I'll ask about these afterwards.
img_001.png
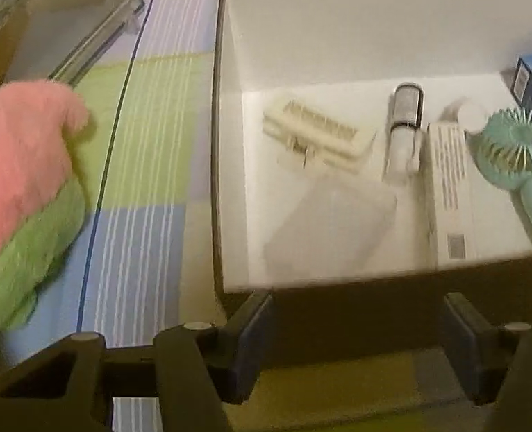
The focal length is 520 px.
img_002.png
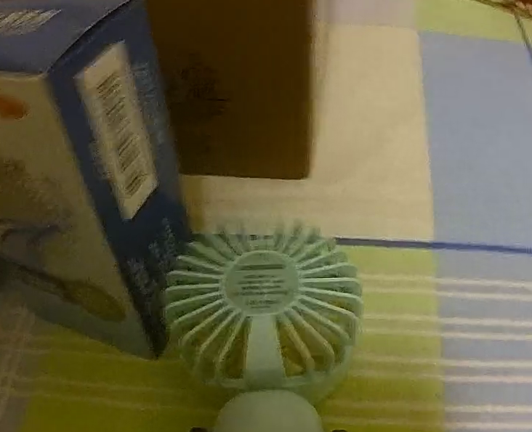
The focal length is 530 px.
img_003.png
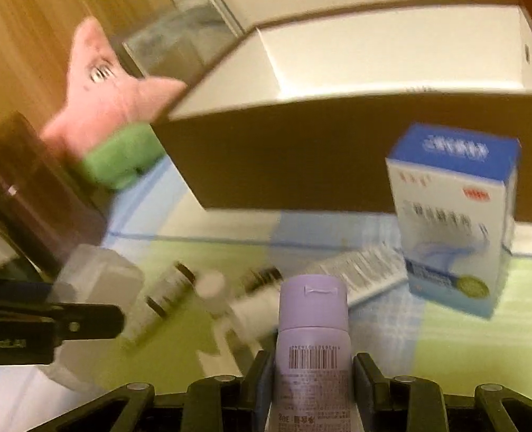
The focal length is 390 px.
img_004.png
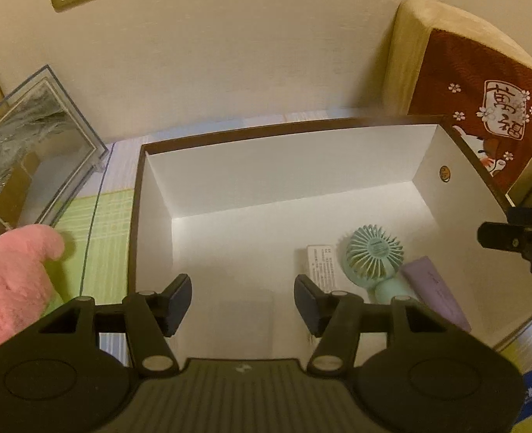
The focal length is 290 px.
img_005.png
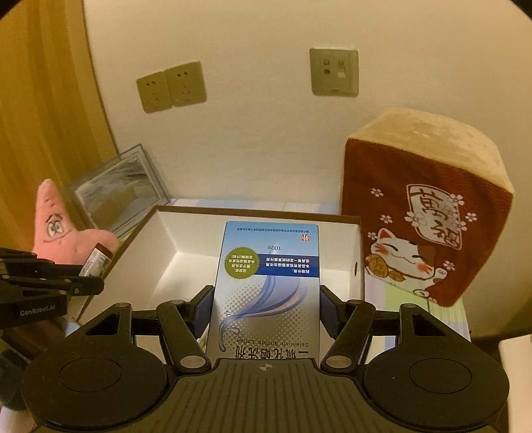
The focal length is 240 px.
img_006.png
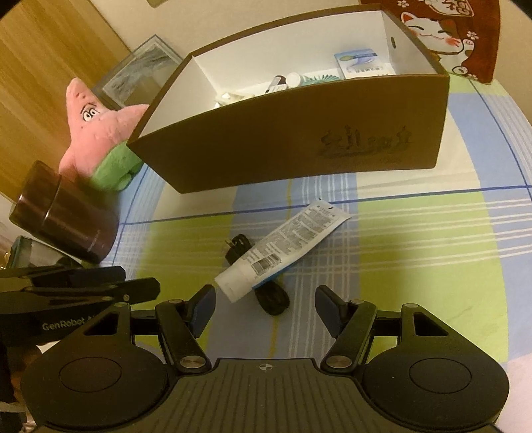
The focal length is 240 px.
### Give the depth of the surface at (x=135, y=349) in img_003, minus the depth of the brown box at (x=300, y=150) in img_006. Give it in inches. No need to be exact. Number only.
4

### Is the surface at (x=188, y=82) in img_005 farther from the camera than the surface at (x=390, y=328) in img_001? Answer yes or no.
yes

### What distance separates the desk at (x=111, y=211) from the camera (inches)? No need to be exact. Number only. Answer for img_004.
13

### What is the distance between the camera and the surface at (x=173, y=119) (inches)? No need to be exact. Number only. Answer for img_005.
19

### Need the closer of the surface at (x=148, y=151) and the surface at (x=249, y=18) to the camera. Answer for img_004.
surface at (x=148, y=151)

